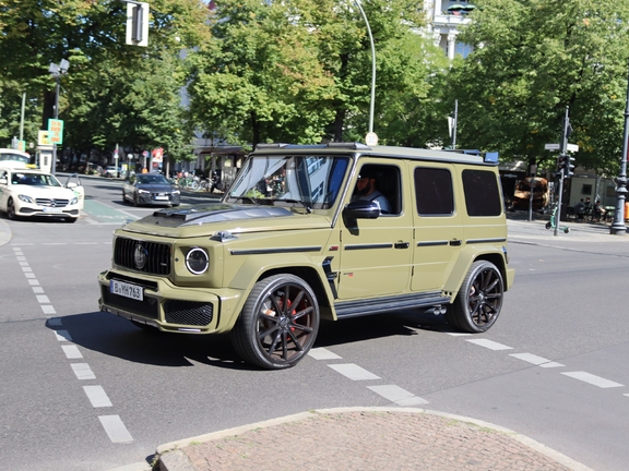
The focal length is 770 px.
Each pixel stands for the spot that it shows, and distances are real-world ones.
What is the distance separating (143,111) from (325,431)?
72782 mm

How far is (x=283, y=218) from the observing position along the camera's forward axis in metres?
6.73

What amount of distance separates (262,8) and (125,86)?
28.5m

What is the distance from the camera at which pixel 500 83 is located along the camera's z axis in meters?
42.9

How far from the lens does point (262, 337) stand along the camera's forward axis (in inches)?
252

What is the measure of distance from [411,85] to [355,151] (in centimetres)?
2943

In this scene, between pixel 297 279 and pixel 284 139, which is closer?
pixel 297 279

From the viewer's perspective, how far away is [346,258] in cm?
710

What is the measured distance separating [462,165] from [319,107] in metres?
28.4

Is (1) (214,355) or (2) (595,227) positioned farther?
(2) (595,227)

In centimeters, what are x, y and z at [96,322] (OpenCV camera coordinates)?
(-239, 95, 845)

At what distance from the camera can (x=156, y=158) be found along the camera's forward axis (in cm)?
6849

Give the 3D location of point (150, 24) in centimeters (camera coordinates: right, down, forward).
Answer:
(-656, -844, 3078)

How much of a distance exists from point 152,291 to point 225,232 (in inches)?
30.5

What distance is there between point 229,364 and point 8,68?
87.3 feet

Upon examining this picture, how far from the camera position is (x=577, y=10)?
3960 cm

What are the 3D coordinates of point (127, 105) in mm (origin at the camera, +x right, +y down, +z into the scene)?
(-18226, -12700, 75010)

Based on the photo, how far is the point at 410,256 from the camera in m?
7.78

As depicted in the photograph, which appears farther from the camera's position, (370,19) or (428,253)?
(370,19)

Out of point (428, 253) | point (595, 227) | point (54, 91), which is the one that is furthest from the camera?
point (595, 227)

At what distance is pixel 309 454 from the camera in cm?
441

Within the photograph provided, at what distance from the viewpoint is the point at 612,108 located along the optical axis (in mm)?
37802

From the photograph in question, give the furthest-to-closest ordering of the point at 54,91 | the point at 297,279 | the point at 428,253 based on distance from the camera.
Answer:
the point at 54,91 > the point at 428,253 > the point at 297,279
